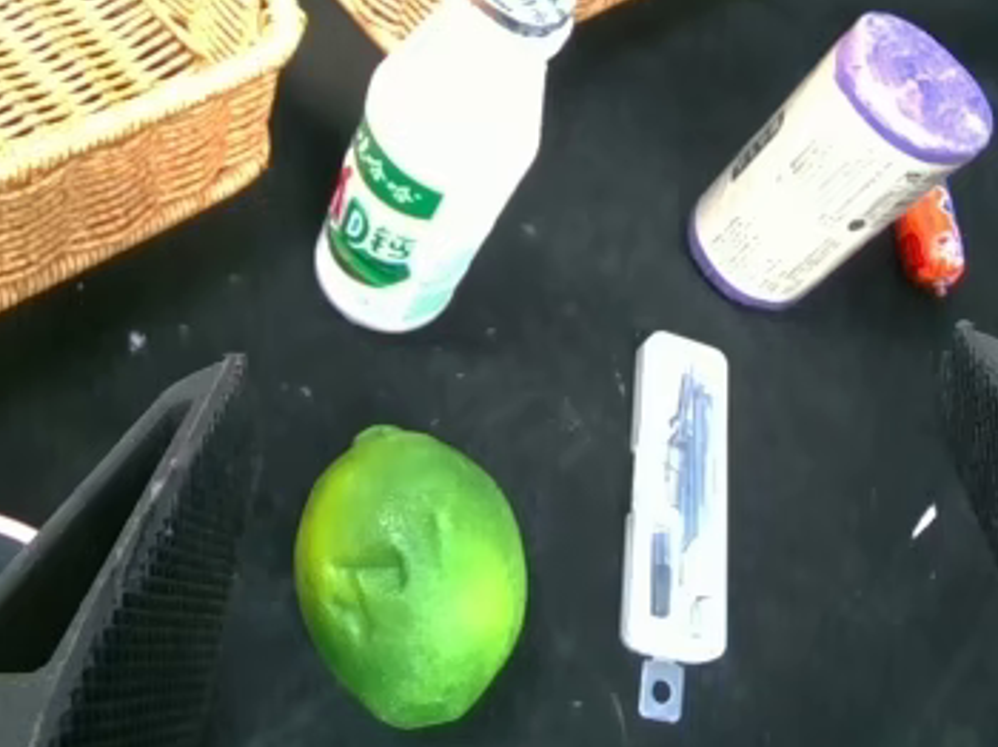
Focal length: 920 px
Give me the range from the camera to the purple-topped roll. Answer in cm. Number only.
34

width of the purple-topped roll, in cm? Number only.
6

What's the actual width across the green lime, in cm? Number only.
7

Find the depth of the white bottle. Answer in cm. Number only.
25

